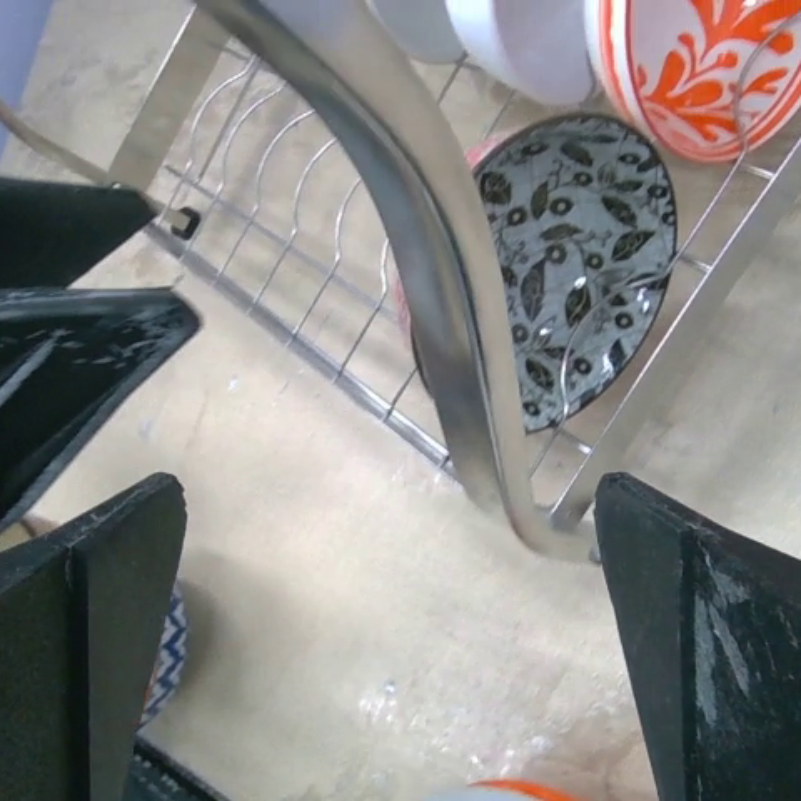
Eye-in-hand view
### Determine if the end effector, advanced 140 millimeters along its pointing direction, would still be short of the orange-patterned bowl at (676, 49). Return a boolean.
True

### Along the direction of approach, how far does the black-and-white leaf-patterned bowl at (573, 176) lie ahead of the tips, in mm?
158 millimeters

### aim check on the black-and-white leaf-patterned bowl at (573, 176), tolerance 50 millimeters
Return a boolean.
False

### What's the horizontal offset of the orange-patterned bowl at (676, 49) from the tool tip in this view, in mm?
Right 100 millimeters

